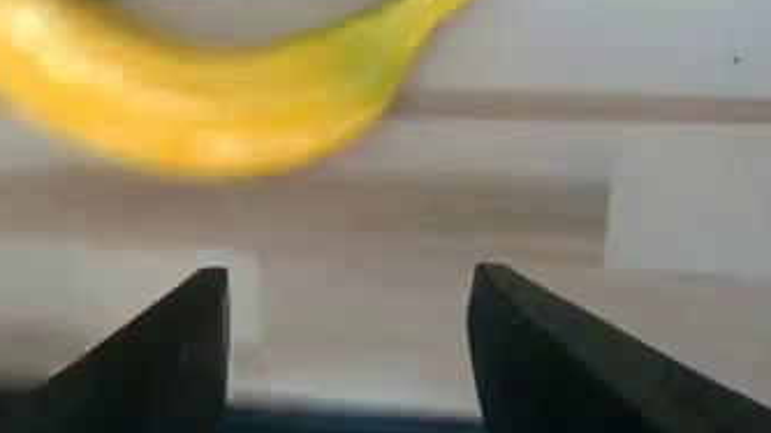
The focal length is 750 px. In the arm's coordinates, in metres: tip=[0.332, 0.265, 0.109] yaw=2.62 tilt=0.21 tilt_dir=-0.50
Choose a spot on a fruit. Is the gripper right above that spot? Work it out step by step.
Fruit: pixel (195, 109)
Spot straight below the gripper: (406, 94)
Gap right in the image ≈ -0.053 m
Gap up in the image ≈ 0.000 m
Image right, in the arm's axes = (cos(yaw), sin(yaw)) = (cos(2.62), sin(2.62)) = (-0.867, 0.498)
Image up, in the arm's axes = (-sin(yaw), cos(yaw)) = (-0.498, -0.867)
Move = gap right · image right + gap up · image up = -0.053 · (-0.867, 0.498) + 0.000 · (-0.498, -0.867) = (0.046, -0.026) m
Goal = tip + move = (0.332, 0.265) + (0.046, -0.026) = (0.378, 0.239) m
Length of the move = √(0.046² + (-0.026)²) = 0.053 m
Lined up (within 0.02 m)? 0.053 ≥ 0.02, so no
